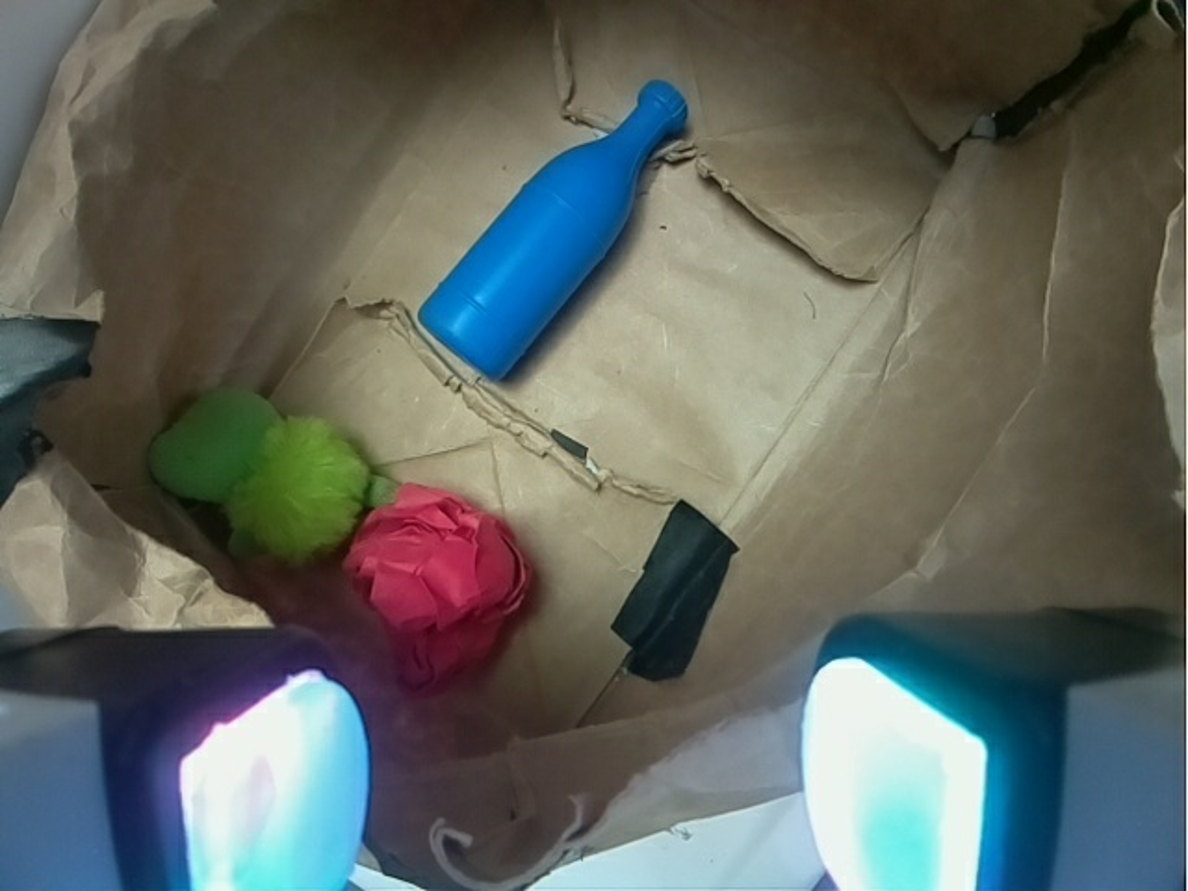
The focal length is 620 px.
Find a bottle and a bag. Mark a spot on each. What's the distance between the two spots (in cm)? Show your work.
Bottle: pixel (544, 232), depth ≈ 18.4 cm
Bag: pixel (1040, 335), depth ≈ 13.7 cm
Gap in the image plane ≈ 12.5 cm
Depth gap = 18.4 − 13.7 = 4.7 cm
Straight-line distance = √(gap in the image plane² + depth gap²) = √(12.5² + 4.7²) = 13.4 cm
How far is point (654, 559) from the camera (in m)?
0.201
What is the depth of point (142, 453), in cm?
17.2
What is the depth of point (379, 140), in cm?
20.8
